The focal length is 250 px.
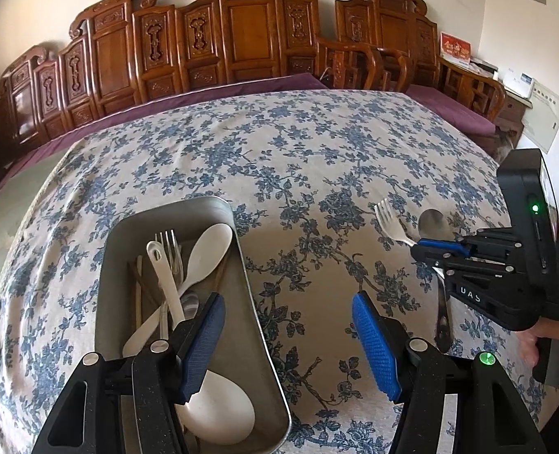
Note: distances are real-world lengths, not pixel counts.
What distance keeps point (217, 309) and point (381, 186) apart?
279 millimetres

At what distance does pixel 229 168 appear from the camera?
338 mm

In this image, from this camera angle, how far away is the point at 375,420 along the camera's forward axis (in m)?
0.14

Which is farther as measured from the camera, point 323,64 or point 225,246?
point 323,64

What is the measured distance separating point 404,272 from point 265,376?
161mm

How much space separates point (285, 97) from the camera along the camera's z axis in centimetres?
55.5

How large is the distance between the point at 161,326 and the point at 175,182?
21.2 cm

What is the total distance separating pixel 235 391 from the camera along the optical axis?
138 mm

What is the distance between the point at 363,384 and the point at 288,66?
129.5cm

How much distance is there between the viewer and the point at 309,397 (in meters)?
0.15

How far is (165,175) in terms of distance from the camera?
343mm

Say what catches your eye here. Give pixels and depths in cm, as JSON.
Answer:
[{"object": "blue-flowered cloth", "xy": [290, 159], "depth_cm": 35.4}]

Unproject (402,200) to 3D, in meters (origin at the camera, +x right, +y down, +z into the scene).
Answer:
(0.157, -0.034, 0.294)

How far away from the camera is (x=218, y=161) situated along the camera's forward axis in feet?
1.19

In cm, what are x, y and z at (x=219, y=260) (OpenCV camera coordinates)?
(-5.4, 3.0, 22.3)

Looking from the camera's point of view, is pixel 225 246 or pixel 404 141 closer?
pixel 225 246

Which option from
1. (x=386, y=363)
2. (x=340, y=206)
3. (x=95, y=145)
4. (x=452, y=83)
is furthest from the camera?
(x=452, y=83)

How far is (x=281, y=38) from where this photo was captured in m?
0.98
